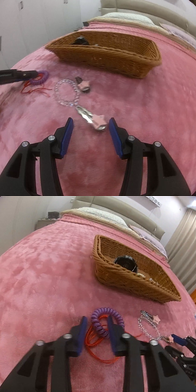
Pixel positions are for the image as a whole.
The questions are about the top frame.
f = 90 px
So how far away from us is the surface at (156, 51) in this picture? (Unit: centimeters)
14.9 centimeters

The surface at (165, 116) — depth? (Unit: centimeters)
12.4 centimeters

So how far is the surface at (56, 31) from the surface at (156, 51)? (Unit: centimeters)
152.8 centimeters

